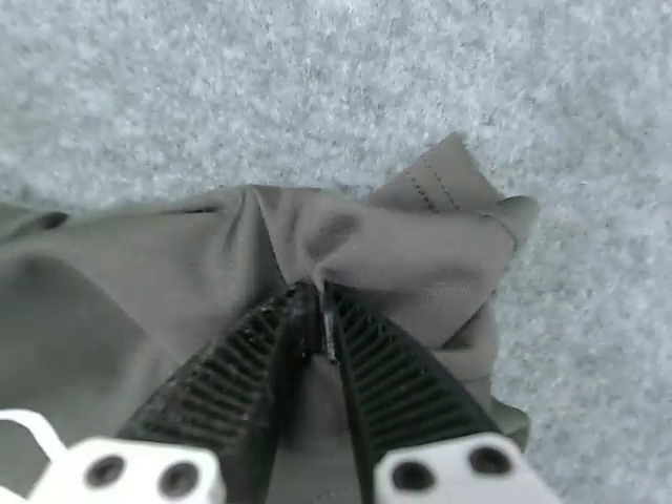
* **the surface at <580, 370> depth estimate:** 16 cm
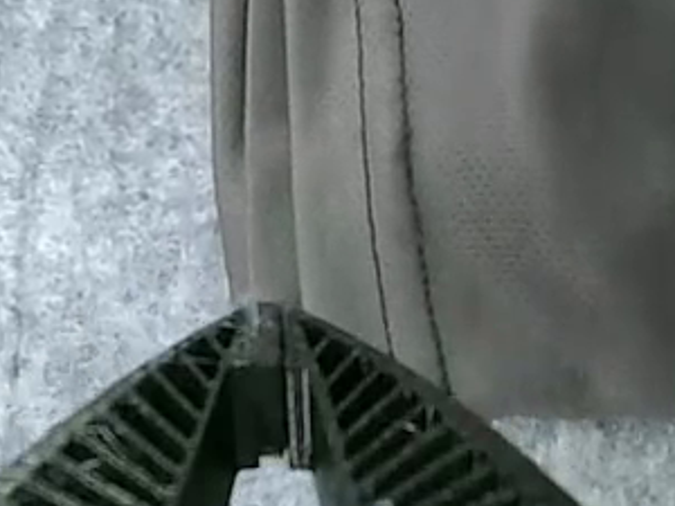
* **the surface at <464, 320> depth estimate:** 16 cm
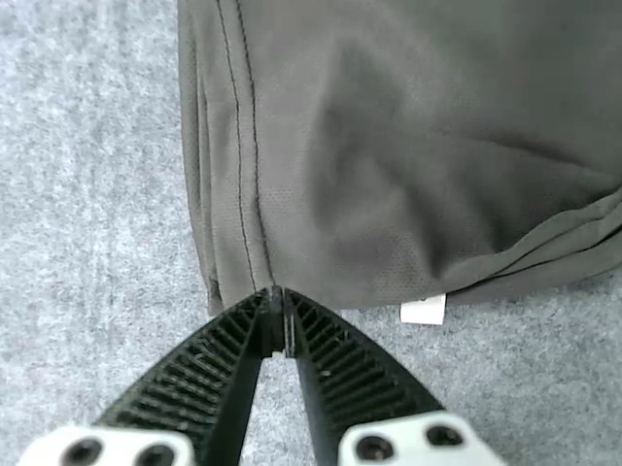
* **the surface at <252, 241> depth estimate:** 15 cm
